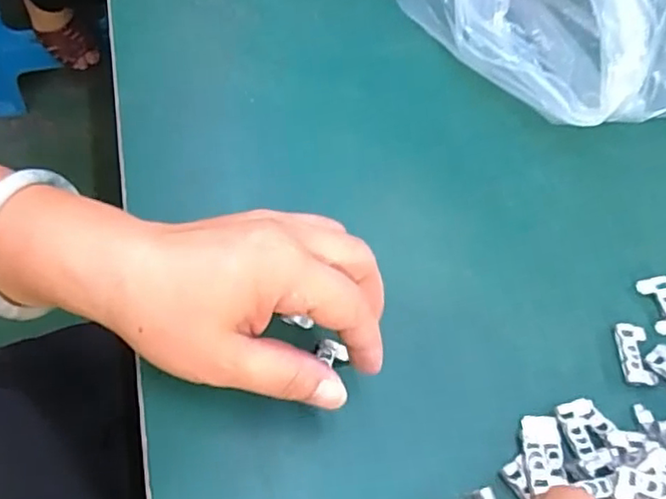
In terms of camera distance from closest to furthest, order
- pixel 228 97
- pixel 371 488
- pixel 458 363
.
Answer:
1. pixel 371 488
2. pixel 458 363
3. pixel 228 97

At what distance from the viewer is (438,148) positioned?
1.224 feet

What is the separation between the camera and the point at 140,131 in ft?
1.157

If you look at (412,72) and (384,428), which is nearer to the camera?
(384,428)

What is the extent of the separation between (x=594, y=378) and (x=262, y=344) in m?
0.179

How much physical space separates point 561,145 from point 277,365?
0.240 meters

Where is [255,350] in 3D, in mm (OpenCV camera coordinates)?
(-31, 39, 232)

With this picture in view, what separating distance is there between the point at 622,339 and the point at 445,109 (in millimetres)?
163

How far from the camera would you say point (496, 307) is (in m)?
0.333

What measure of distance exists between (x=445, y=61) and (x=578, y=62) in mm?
88

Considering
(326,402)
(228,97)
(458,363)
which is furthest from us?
(228,97)

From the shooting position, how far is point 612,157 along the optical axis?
1.247 feet

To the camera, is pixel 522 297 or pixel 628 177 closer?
pixel 522 297

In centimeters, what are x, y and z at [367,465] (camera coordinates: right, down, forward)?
(1.4, 9.8, 28.4)

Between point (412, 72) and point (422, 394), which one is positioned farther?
point (412, 72)

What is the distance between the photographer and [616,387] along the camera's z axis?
322 millimetres

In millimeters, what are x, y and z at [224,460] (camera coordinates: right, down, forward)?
(-50, 94, 269)

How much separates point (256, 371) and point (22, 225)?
0.376ft

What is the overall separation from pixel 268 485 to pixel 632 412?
17.9 cm

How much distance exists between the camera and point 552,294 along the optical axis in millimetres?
341

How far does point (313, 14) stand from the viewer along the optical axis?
0.402 meters

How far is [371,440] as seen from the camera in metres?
0.290

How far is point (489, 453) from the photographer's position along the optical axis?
0.296 meters
